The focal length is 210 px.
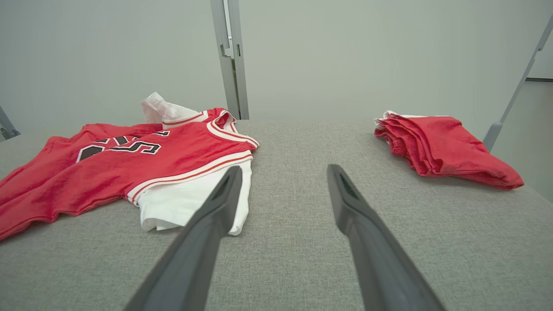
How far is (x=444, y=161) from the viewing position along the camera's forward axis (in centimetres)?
26.5

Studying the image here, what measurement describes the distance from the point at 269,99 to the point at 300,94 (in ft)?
0.37

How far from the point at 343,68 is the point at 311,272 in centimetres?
68.3

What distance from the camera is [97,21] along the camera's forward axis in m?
0.67

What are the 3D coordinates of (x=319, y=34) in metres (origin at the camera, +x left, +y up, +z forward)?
(-0.139, 0.376, 0.665)

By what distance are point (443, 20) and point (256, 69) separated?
60.2 centimetres

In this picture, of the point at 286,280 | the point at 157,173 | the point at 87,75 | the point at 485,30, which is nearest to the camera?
the point at 286,280

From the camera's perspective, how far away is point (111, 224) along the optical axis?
0.24m

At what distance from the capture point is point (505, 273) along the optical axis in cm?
18.7

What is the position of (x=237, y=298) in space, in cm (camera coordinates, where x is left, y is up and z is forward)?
(3.2, -12.3, 17.8)

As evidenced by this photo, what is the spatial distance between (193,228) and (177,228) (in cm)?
18.7

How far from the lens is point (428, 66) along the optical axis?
0.70 meters

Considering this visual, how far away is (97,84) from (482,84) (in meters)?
1.40

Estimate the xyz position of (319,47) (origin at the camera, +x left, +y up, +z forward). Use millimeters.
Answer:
(-142, 344, 684)

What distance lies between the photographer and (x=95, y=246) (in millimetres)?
215

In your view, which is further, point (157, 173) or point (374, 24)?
point (374, 24)

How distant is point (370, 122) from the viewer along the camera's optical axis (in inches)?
18.45

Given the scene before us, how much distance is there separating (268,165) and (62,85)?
976 mm

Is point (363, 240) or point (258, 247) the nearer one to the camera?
point (363, 240)

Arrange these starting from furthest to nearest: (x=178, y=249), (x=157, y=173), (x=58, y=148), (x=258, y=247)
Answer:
1. (x=58, y=148)
2. (x=157, y=173)
3. (x=258, y=247)
4. (x=178, y=249)

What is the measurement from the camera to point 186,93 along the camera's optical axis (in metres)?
0.78

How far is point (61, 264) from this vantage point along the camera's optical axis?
0.20m

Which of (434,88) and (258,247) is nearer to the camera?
(258,247)
